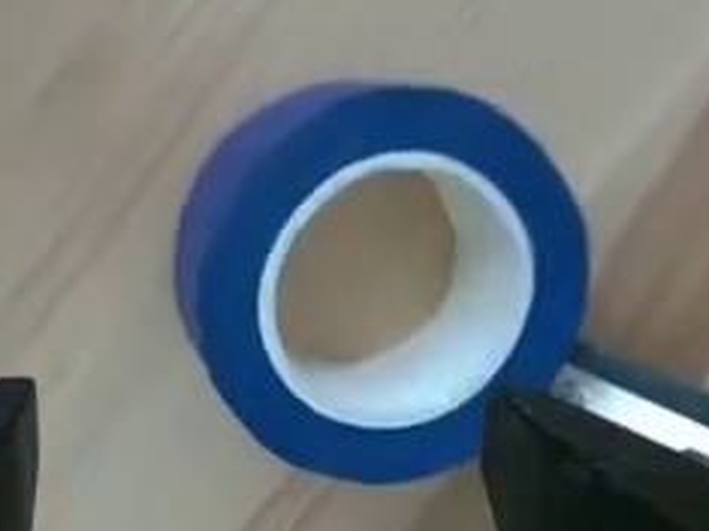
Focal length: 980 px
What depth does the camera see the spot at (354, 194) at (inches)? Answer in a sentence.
From the lens, the spot at (354, 194) is about 6.9in away.
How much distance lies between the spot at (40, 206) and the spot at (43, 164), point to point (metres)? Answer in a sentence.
From the spot at (40, 206) to the spot at (43, 164) it is 0.007m.
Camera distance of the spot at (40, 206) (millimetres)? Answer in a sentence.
The spot at (40, 206) is at a depth of 157mm.
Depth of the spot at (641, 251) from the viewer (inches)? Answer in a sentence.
From the viewpoint of this photo, the spot at (641, 251) is 7.7in away.
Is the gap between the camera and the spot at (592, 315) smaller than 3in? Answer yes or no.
no
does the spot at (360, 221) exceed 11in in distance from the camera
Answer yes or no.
no
